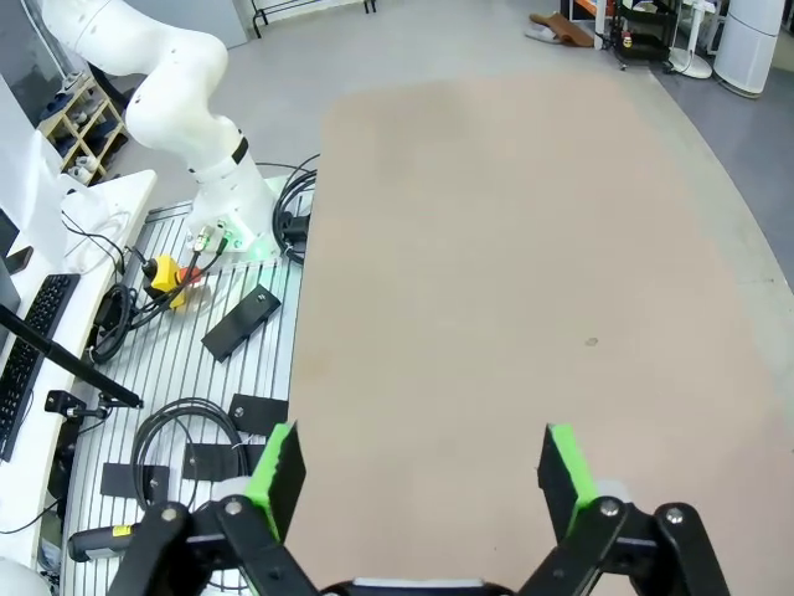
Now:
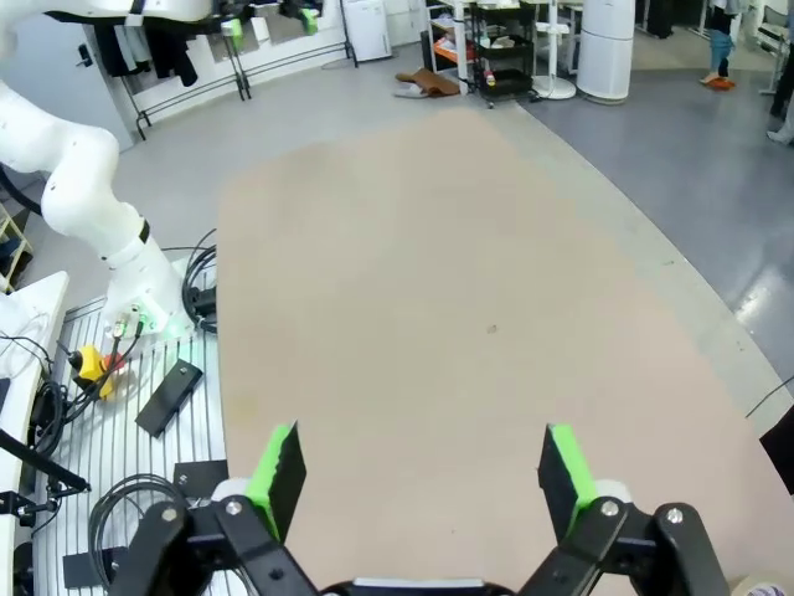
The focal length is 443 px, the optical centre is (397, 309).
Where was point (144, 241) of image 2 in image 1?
[238, 161]
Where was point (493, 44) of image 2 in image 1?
[635, 5]
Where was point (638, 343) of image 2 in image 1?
[731, 396]
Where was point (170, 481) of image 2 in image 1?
[225, 411]
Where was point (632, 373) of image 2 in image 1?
[716, 428]
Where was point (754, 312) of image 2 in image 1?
out of view
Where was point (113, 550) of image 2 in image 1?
[154, 468]
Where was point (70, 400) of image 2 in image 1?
[138, 306]
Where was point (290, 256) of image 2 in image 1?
[394, 205]
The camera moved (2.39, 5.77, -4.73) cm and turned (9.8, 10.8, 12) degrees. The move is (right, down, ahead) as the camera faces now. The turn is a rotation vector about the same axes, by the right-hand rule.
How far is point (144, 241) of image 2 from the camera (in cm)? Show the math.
Same point in image 1: (238, 161)
Lens distortion: too large to triangulate
Depth by eye ≈ 72.1 cm
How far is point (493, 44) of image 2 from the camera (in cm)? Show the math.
Same point in image 1: (635, 5)
Lens distortion: too large to triangulate
Depth by eye ≈ 244.1 cm
